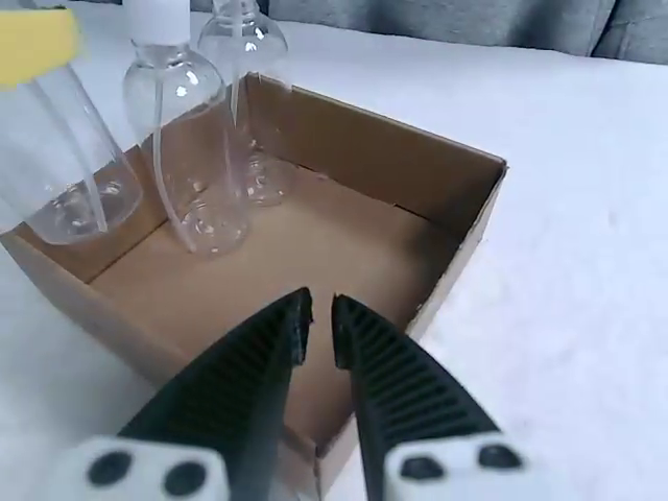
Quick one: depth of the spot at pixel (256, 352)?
10.9 cm

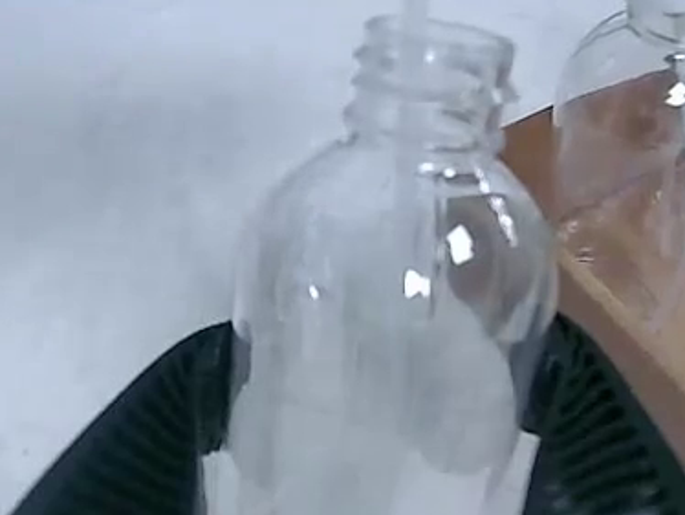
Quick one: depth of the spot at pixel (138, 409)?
11.1 cm

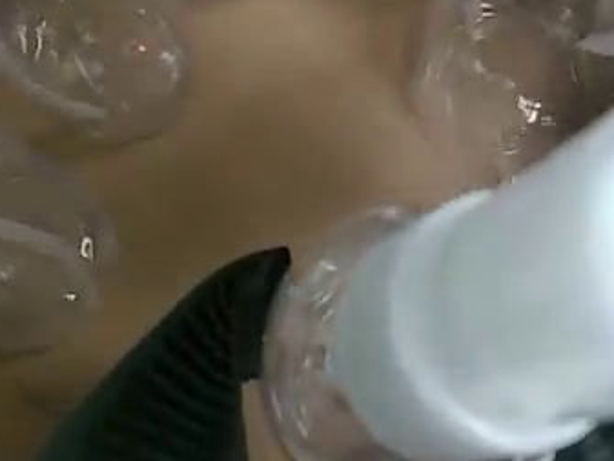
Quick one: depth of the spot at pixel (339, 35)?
20.8 cm

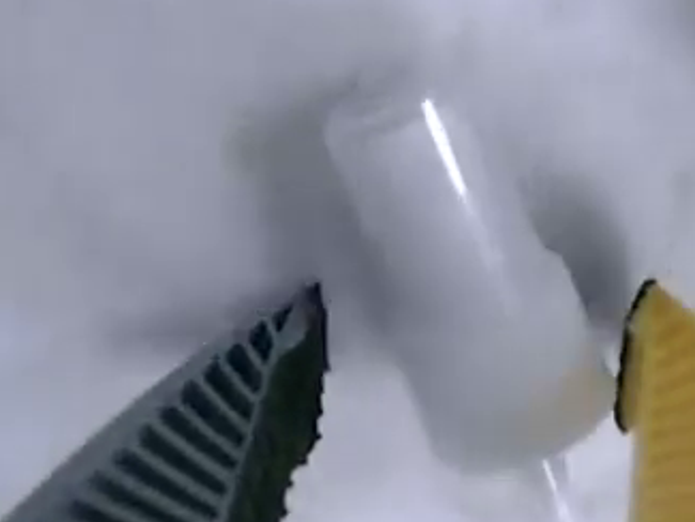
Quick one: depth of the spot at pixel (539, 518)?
14.2 cm

